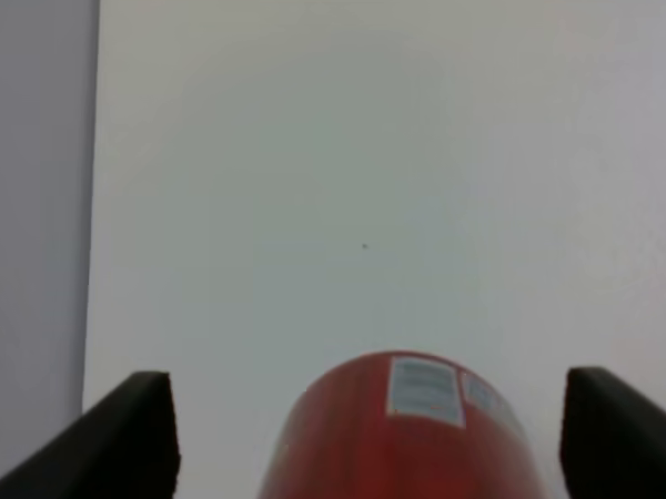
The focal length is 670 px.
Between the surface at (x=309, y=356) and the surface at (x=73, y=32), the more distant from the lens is the surface at (x=73, y=32).
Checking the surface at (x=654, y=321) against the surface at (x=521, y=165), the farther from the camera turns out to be the surface at (x=521, y=165).
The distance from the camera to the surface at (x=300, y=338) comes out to 21 cm.
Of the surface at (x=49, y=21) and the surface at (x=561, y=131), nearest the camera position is the surface at (x=561, y=131).
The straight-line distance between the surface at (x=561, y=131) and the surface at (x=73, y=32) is 22 cm.
